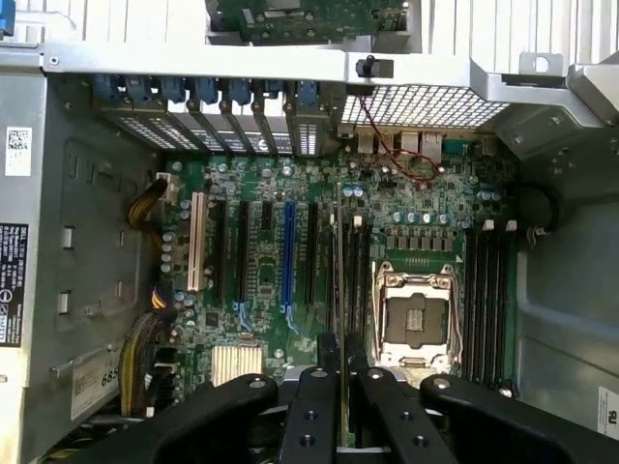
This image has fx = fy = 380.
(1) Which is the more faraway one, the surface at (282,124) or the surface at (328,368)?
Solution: The surface at (282,124)
